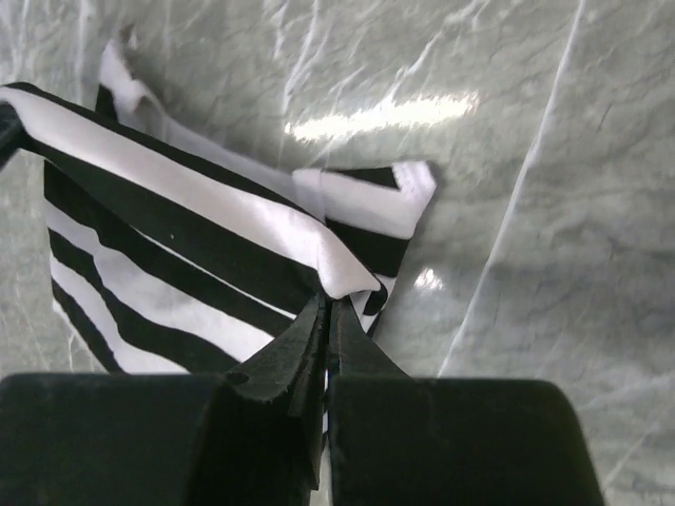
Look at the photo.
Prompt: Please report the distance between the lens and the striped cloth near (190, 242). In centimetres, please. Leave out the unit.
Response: 17.4

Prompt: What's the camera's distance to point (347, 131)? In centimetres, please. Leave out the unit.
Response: 17.7

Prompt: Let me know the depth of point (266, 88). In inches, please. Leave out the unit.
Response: 7.5

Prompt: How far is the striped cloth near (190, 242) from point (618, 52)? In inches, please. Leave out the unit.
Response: 6.6

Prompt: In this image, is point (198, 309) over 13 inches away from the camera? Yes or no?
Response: No.

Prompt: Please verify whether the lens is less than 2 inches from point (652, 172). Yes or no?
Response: No.

